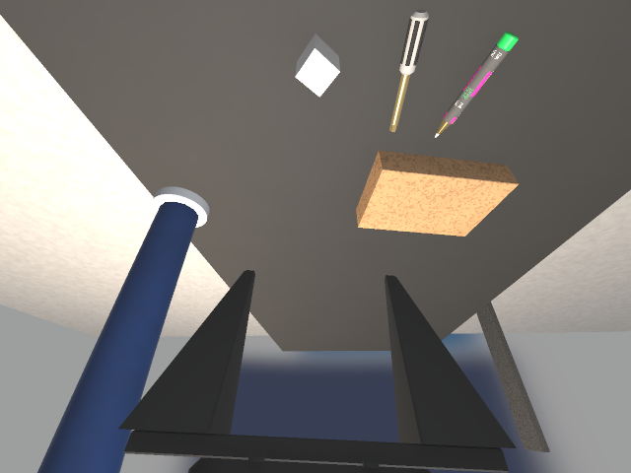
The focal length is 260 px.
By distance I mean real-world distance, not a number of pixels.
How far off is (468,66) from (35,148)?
2080 millimetres

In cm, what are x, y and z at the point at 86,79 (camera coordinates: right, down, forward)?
(-25.8, -17.7, 29.2)

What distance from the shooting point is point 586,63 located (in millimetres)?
275

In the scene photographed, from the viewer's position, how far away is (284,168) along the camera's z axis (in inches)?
15.51

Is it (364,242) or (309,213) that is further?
(364,242)

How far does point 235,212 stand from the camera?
47.8cm

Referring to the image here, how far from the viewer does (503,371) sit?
6.660 feet

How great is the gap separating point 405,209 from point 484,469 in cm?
35.4

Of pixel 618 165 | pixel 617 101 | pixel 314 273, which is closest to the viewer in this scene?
pixel 617 101

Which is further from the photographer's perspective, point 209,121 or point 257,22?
point 209,121

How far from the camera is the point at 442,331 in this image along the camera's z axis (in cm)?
109.3

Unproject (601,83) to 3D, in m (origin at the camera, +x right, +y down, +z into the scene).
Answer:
(0.320, -0.171, 0.290)

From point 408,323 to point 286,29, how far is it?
28.7cm

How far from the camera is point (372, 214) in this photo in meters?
0.414

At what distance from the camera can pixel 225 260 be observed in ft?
2.044

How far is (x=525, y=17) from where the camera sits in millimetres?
244

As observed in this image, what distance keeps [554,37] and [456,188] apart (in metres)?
0.173
